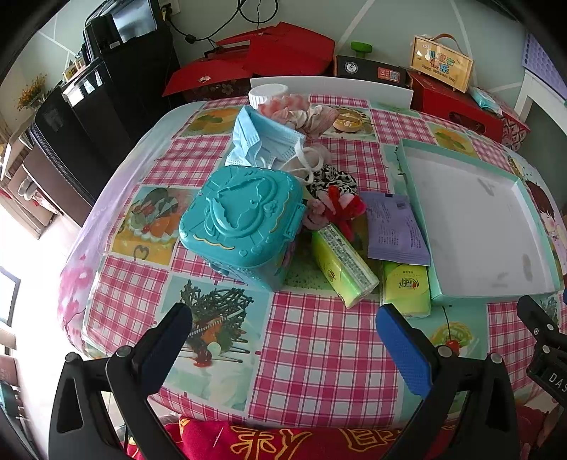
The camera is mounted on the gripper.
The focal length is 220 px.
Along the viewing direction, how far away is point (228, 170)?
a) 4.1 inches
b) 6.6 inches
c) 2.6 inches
b
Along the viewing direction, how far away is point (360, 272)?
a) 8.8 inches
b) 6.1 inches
b
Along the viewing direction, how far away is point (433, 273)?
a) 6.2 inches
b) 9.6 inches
a
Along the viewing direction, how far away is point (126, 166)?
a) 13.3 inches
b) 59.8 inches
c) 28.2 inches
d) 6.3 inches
a
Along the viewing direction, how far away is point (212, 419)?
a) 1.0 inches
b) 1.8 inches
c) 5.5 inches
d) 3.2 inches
c
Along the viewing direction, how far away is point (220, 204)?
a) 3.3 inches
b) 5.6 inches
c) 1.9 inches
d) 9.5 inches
b
